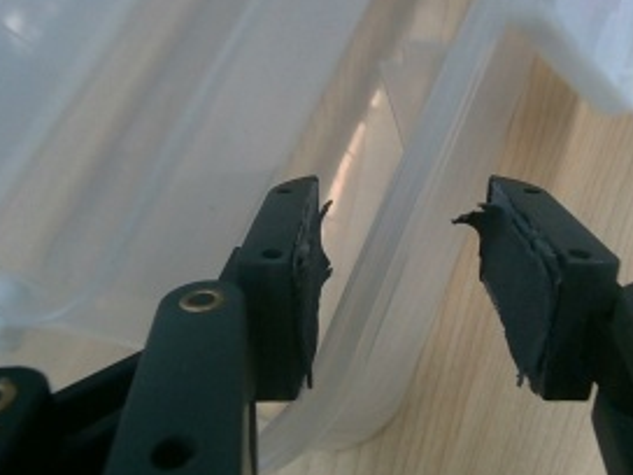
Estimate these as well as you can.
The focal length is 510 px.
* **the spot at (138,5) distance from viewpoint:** 277mm.
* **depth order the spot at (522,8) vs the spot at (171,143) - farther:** The spot at (171,143).
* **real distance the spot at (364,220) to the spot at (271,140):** 60mm.
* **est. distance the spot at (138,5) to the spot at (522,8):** 226mm.
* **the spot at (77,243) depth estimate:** 240mm.
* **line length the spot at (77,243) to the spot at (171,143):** 61mm.
